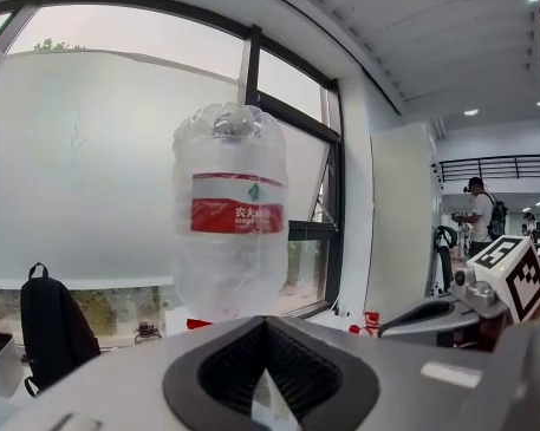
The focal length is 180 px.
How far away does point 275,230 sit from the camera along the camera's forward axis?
1.100 feet

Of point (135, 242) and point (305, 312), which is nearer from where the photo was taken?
point (135, 242)

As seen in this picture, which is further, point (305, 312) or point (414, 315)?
point (305, 312)

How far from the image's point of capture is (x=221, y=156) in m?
0.290

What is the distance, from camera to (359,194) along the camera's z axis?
54.22 inches

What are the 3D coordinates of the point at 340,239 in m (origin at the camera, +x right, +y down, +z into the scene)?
(0.610, 0.197, 1.463)

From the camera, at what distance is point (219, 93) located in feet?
3.192

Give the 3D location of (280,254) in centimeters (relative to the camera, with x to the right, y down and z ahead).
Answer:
(2.1, 7.8, 35.0)

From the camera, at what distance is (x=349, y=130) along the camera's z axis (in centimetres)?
148.9

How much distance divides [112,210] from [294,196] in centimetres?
113.8

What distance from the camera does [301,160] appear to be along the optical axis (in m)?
1.384

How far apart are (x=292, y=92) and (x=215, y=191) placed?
4.872 feet

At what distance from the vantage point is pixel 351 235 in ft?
4.623

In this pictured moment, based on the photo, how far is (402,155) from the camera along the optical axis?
1.107 metres

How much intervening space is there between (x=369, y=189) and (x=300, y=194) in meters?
0.550

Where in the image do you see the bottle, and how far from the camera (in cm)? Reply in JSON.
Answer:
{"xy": [229, 215], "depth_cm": 28.5}

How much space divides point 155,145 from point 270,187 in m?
0.786

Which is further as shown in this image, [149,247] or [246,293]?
[149,247]
